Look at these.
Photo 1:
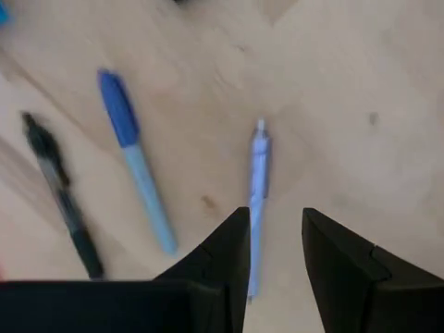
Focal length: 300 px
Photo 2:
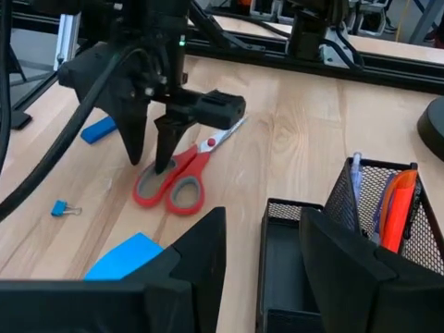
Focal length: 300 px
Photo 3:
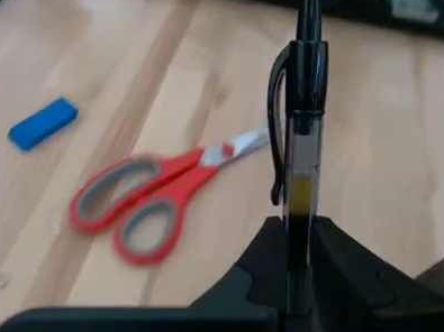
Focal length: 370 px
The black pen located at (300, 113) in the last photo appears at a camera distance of 0.092m.
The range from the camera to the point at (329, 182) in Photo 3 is 0.273m.
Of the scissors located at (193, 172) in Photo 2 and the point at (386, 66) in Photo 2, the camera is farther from the point at (386, 66) in Photo 2.
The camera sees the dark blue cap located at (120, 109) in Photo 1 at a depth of 0.204m.
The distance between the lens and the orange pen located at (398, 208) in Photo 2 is 0.207m.
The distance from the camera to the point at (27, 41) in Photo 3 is 0.347m.
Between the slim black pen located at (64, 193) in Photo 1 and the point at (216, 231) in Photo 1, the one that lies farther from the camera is the slim black pen located at (64, 193) in Photo 1.
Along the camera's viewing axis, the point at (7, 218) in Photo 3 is 0.250m out.
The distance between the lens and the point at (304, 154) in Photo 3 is 0.094m.
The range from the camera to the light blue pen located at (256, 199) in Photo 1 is 0.219m.
